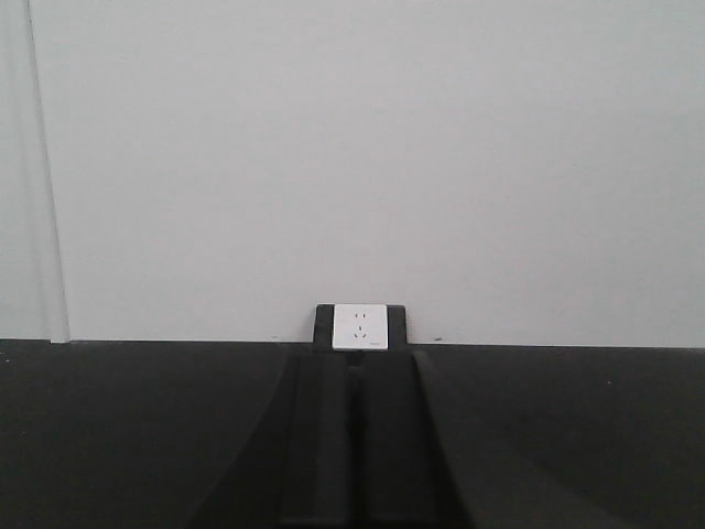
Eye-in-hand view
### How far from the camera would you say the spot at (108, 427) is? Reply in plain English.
Depth: 67.5 centimetres.

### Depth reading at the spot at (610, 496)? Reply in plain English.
The spot at (610, 496) sits about 54.3 centimetres away.

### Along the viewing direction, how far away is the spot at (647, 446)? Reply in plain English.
That's 62.5 centimetres.

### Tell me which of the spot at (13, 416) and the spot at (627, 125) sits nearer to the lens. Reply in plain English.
It looks like the spot at (13, 416) is nearer.

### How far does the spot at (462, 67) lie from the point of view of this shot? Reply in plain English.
The camera is 81.5 centimetres from the spot at (462, 67).

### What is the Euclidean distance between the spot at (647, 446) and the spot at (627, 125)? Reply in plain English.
Roughly 46.2 centimetres in a straight line.

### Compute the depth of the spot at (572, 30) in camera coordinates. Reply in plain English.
I'd estimate 79.8 centimetres.

